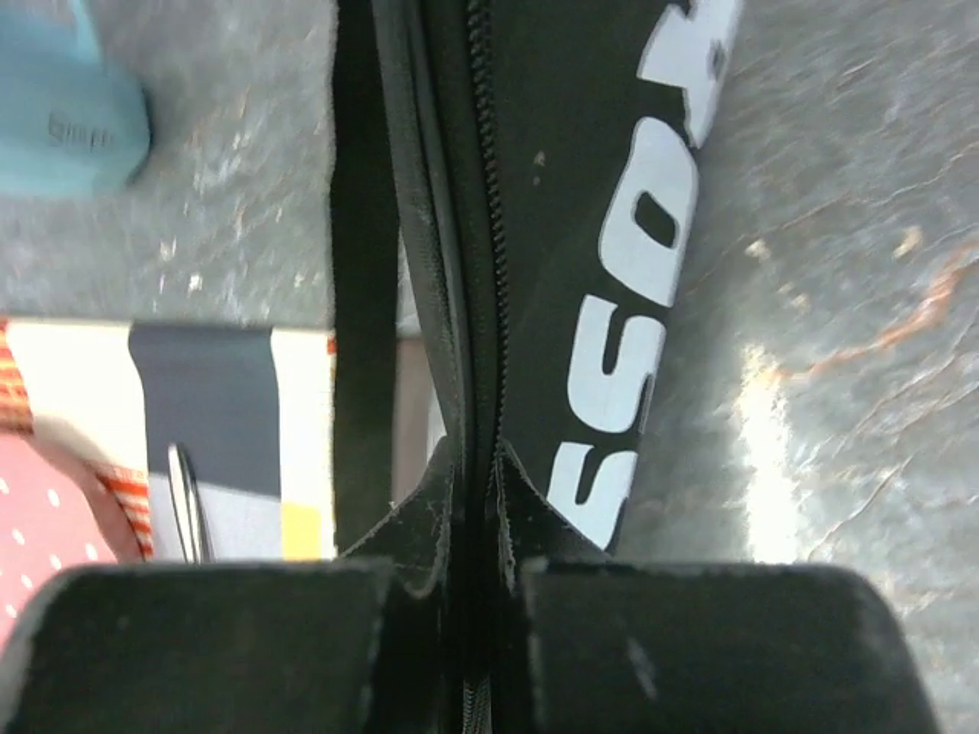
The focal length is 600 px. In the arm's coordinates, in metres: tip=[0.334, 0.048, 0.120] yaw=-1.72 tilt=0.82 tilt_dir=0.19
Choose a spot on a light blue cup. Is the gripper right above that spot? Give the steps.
Light blue cup: pixel (72, 107)
Where the gripper would land: (542, 410)
Offset right in the picture: about -0.209 m
Offset up in the picture: about 0.123 m
Picture right, in the arm's axes = (cos(yaw), sin(yaw)) = (cos(-1.72), sin(-1.72)) = (-0.149, -0.989)
Picture up, in the arm's axes = (-sin(yaw), cos(yaw)) = (0.989, -0.149)
Move = offset right * picture right + offset up * picture up = -0.209 * (-0.149, -0.989) + 0.123 * (0.989, -0.149) = (0.153, 0.188) m
Target = tip + move = (0.334, 0.048) + (0.153, 0.188) = (0.487, 0.236) m
Distance to move = sqrt(0.153^2 + 0.188^2) = 0.242 m
Lined up (within 0.02 m)? 0.242 >= 0.02, so no
